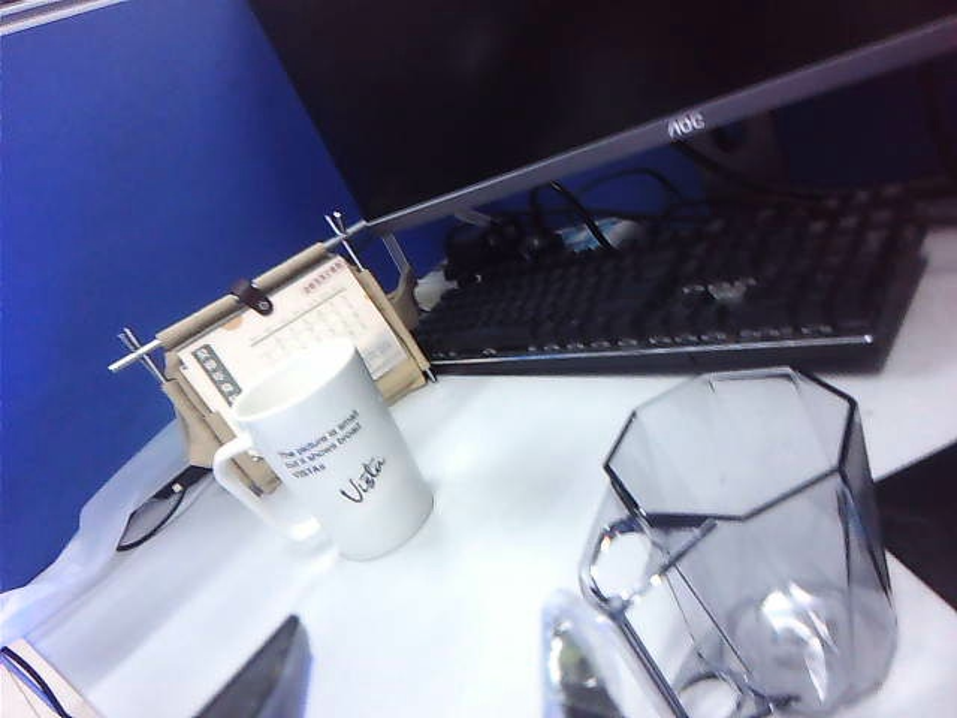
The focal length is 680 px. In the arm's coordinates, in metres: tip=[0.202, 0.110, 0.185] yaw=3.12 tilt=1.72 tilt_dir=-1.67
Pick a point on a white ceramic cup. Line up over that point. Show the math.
White ceramic cup: pixel (317, 419)
Spot straight below the gripper: below the image
Offset right in the image ≈ -0.126 m
Offset up in the image ≈ 0.266 m
Image right, in the arm's axes = (cos(yaw), sin(yaw)) = (cos(3.12), sin(3.12)) = (-1.000, 0.022)
Image up, in the arm's axes = (-sin(yaw), cos(yaw)) = (-0.022, -1.000)
Move = offset right × image right + offset up × image up = -0.126 × (-1.000, 0.022) + 0.266 × (-0.022, -1.000) = (0.120, -0.269) m
New position = tip + move = (0.202, 0.110) + (0.120, -0.269) = (0.322, -0.159) m
Length of the move = √(0.120² + (-0.269)²) = 0.295 m
Lined up before moving (within 0.02 m)? 0.295 ≥ 0.02, so no
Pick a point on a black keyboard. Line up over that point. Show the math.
Black keyboard: pixel (785, 283)
Spot straight below the gripper: below the image
Offset right in the image ≈ 0.152 m
Offset up in the image ≈ 0.328 m
Image right, in the arm's axes = (cos(yaw), sin(yaw)) = (cos(3.12), sin(3.12)) = (-1.000, 0.022)
Image up, in the arm's axes = (-sin(yaw), cos(yaw)) = (-0.022, -1.000)
Move = offset right × image right + offset up × image up = 0.152 × (-1.000, 0.022) + 0.328 × (-0.022, -1.000) = (-0.159, -0.325) m
New position = tip + move = (0.202, 0.110) + (-0.159, -0.325) = (0.043, -0.215) m
Length of the move = √((-0.159)² + (-0.325)²) = 0.362 m
Lined up before moving (within 0.02 m)? 0.362 ≥ 0.02, so no
